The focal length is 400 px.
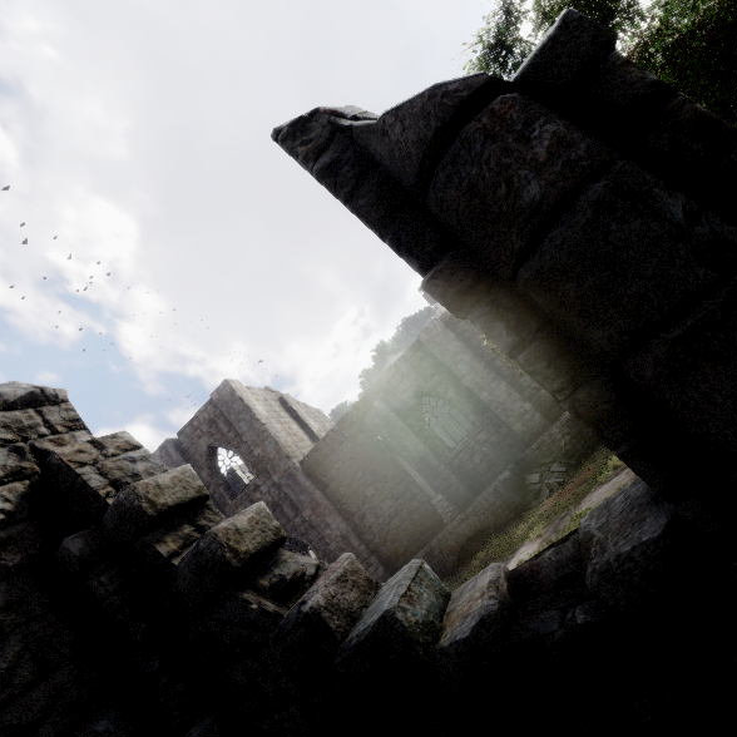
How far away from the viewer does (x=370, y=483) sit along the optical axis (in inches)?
751

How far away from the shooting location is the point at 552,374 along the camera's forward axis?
2.00 meters

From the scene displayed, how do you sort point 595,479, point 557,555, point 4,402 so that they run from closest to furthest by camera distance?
1. point 557,555
2. point 4,402
3. point 595,479

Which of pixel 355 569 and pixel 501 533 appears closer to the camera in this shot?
pixel 355 569

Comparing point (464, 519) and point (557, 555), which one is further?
point (464, 519)

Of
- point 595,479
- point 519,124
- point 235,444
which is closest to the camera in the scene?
point 519,124

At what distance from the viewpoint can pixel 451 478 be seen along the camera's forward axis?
17917 millimetres

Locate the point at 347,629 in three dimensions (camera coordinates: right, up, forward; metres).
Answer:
(-0.16, -2.03, 3.05)

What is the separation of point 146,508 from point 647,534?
4.01m

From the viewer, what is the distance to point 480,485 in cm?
1787

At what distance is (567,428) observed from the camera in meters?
15.4

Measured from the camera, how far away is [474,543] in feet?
55.4

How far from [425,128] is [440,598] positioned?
326 centimetres

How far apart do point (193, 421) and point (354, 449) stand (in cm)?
925

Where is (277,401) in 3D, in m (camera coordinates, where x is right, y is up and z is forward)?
(-5.78, -2.15, 25.80)

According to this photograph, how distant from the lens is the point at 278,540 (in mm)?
3881

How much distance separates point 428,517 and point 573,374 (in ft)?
58.2

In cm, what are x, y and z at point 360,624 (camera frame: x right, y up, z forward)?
(-6, -197, 302)

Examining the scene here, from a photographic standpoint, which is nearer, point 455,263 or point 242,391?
point 455,263

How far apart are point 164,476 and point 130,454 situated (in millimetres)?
773

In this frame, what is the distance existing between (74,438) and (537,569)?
17.7 feet

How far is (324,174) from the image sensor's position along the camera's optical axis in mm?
2466

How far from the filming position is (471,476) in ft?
59.1
